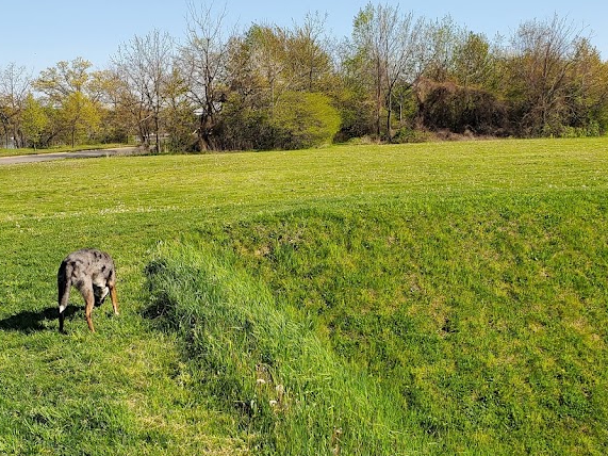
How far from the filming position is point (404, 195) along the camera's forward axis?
13069 mm

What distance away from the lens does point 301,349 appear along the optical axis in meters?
6.83

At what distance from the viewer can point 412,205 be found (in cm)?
1166

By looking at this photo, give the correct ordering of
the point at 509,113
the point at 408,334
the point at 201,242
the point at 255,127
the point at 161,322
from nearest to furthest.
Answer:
the point at 161,322
the point at 408,334
the point at 201,242
the point at 255,127
the point at 509,113

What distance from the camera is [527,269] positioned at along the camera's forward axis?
400 inches

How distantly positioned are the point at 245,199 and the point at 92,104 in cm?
5027

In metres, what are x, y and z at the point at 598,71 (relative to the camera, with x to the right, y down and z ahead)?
(23.86, -12.41, 50.26)

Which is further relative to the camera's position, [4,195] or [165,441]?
[4,195]

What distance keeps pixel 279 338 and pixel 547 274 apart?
18.2 ft

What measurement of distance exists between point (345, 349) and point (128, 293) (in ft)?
10.9

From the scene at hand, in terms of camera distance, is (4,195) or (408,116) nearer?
(4,195)

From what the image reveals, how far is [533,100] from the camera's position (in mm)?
49928

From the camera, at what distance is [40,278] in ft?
27.8

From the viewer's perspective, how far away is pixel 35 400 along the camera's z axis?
16.5 ft

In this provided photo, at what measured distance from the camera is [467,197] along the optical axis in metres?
12.5

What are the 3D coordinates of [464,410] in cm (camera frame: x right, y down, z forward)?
(210, 242, 727)

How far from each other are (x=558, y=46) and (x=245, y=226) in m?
48.5

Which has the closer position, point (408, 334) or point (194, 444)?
point (194, 444)

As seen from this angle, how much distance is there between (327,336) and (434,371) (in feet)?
5.23

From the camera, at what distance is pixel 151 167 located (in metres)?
28.1

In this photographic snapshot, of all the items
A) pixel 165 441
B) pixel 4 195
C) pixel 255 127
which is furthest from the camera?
pixel 255 127

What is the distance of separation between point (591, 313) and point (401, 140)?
1571 inches

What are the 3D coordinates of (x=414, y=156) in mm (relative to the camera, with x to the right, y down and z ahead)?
(5490, -3504, 29471)
